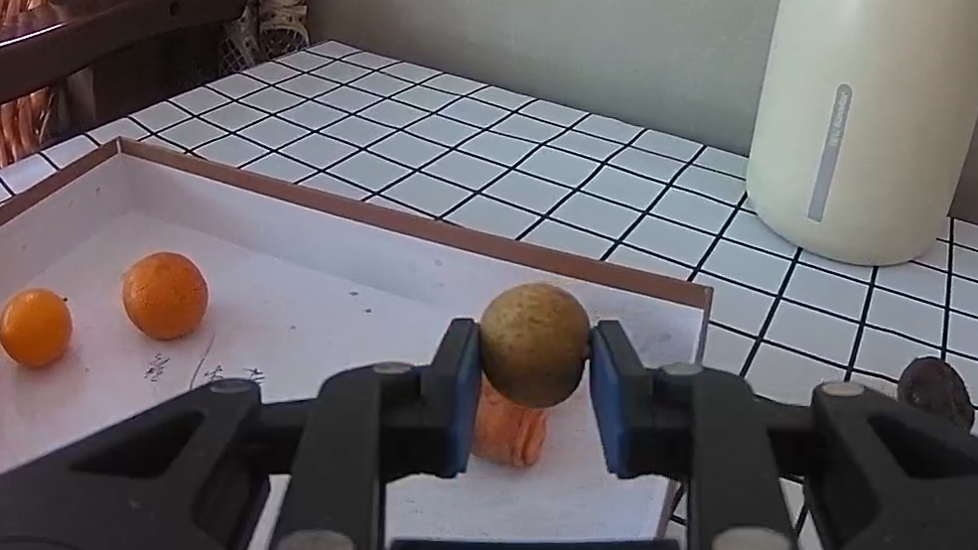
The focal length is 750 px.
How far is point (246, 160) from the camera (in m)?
0.472
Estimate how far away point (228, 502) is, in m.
0.071
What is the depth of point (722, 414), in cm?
8.4
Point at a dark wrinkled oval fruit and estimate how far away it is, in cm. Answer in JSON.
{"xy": [931, 387], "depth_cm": 26.6}
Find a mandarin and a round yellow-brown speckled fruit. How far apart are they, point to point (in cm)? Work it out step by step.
Mandarin: at (33, 324), depth ≈ 26.3 cm
Round yellow-brown speckled fruit: at (534, 329), depth ≈ 13.3 cm
Offset in the image plane ≈ 22.1 cm
Depth offset = 26.3 - 13.3 = 13.0 cm
Straight-line distance = √(offset in the image plane² + depth offset²) = √(22.1² + 13.0²) = 25.6 cm
